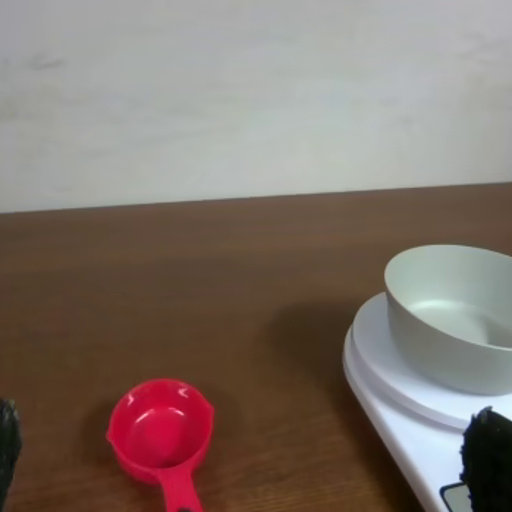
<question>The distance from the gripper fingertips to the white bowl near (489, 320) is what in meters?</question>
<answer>The gap is 0.307m.</answer>
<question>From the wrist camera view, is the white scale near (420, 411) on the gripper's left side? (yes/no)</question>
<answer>No.</answer>
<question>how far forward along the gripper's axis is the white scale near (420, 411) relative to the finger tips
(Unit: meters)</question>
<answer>It's 0.147m.</answer>
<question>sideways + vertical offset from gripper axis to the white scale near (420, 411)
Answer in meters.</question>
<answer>It's 0.103m to the right and 0.133m down.</answer>
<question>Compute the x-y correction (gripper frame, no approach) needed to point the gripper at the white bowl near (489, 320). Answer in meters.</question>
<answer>Move the gripper 0.175m to the right and 0.117m down.</answer>
